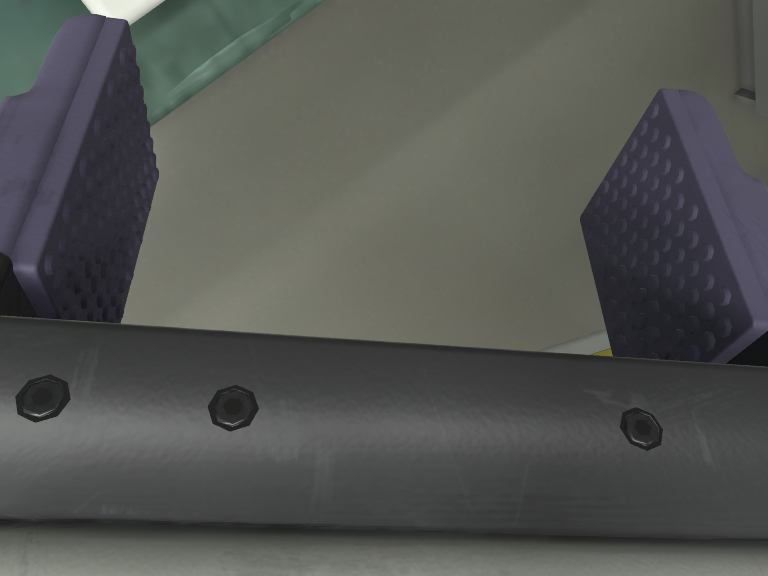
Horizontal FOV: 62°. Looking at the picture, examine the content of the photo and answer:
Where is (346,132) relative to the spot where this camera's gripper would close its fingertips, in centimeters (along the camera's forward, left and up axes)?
(106.0, 7.1, 25.9)

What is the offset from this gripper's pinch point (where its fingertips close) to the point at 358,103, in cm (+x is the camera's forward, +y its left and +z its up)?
(104.0, 4.8, 30.7)

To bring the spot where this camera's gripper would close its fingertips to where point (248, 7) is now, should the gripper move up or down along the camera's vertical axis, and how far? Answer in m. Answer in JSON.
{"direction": "up", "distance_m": 0.084}

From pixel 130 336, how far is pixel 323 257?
125.3 centimetres

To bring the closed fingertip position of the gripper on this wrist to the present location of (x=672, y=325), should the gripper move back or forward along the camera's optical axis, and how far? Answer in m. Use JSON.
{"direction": "back", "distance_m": 0.019}

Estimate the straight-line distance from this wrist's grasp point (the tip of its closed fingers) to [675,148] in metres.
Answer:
0.052

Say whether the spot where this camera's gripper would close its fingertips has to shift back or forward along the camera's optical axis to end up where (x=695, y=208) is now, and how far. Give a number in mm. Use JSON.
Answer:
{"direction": "back", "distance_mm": 23}

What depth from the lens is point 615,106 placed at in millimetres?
1457

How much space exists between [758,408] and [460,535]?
3.8 cm

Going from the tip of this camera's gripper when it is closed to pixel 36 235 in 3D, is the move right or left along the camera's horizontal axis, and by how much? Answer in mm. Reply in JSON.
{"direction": "left", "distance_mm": 45}

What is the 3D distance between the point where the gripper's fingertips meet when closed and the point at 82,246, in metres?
0.063

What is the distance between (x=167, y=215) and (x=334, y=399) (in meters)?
1.124

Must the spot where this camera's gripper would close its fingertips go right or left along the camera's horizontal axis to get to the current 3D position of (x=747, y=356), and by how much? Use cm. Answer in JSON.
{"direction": "right", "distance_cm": 5.2}

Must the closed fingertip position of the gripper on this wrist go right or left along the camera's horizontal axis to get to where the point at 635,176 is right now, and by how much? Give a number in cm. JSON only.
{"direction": "right", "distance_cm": 4.8}

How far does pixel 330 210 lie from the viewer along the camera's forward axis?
126.1 cm

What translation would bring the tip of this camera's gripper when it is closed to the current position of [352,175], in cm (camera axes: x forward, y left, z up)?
(111.4, 6.3, 18.8)

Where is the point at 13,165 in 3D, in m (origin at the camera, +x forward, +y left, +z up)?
(0.084, 0.049, 0.016)

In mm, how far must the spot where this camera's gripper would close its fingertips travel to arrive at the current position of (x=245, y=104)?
1016

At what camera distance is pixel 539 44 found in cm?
127.7

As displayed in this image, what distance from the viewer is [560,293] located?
1725 millimetres
